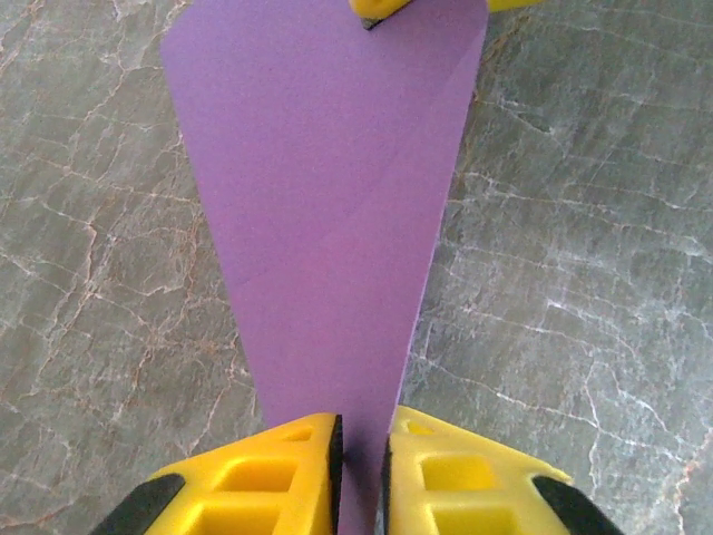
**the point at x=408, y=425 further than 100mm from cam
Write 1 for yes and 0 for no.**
0

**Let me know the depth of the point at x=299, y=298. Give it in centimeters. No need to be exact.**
The point at x=299, y=298 sits about 12cm away.

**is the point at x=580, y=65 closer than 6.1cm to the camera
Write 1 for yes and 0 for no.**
0

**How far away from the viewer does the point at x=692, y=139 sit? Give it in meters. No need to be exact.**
Roughly 0.11m from the viewpoint.

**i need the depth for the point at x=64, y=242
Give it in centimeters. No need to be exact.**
It's 14cm away.

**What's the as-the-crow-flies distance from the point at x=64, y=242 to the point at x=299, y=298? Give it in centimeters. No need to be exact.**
I get 9cm.

